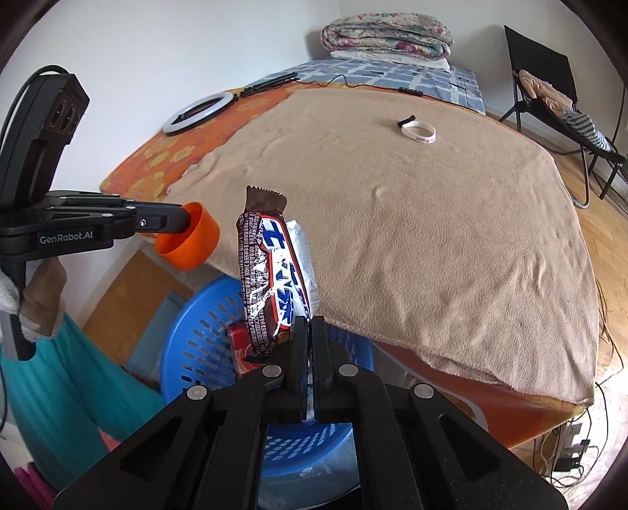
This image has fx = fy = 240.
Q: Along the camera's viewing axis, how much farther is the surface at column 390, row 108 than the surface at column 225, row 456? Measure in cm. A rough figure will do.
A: 37
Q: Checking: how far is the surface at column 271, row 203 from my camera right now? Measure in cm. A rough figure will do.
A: 12
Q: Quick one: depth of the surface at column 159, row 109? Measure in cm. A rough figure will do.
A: 62
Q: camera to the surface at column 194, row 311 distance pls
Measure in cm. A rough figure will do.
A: 29
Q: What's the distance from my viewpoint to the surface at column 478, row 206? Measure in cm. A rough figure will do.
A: 24
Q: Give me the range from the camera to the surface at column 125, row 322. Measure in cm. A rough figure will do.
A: 59
